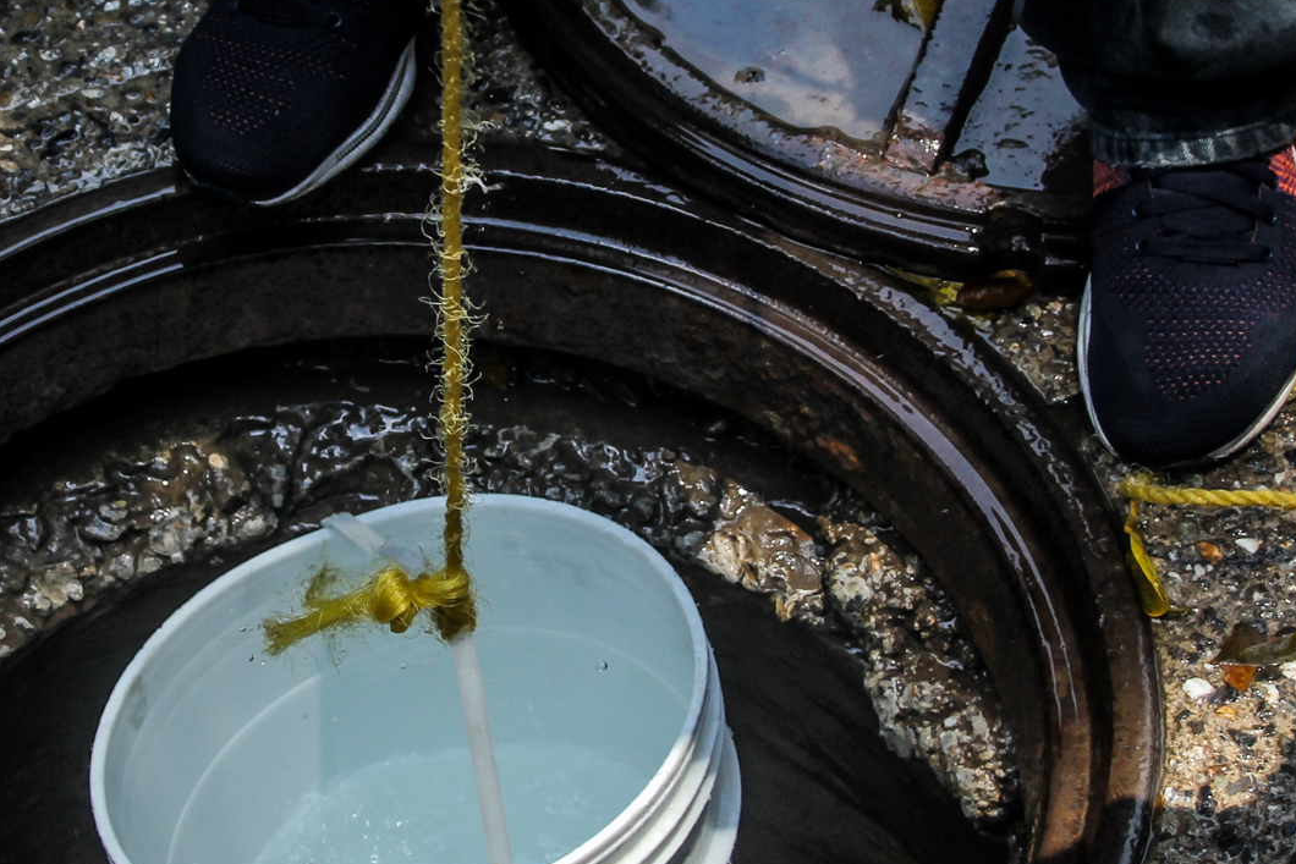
The navy sneaker near <1197, 306> is at a depth of 1.37m.
